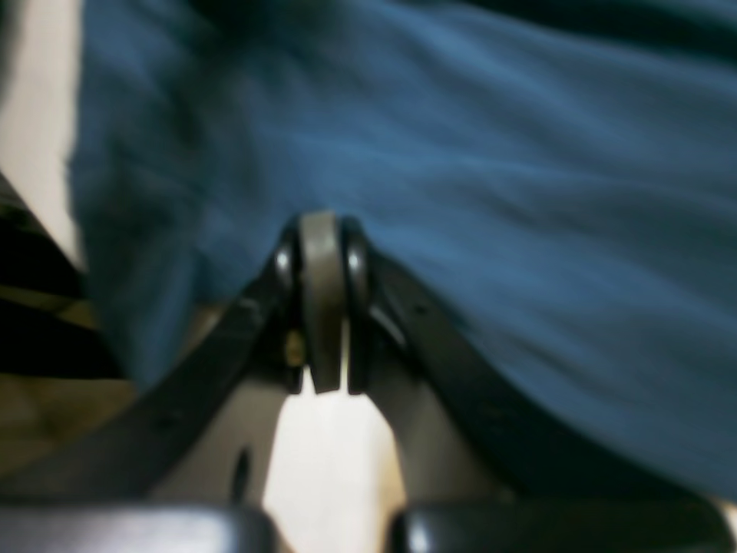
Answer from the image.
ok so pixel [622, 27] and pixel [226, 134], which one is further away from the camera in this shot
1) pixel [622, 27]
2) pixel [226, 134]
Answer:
2
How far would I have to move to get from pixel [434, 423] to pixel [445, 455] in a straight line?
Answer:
0.5 cm.
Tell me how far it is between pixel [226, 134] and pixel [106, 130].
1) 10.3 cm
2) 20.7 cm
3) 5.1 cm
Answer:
1
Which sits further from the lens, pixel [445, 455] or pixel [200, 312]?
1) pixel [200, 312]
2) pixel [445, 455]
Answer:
1
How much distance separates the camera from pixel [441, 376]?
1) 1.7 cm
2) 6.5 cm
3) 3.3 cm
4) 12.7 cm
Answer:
2
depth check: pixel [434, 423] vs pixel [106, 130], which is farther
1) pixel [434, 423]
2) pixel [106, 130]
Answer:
2
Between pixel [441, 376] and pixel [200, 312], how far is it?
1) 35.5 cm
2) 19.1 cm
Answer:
2
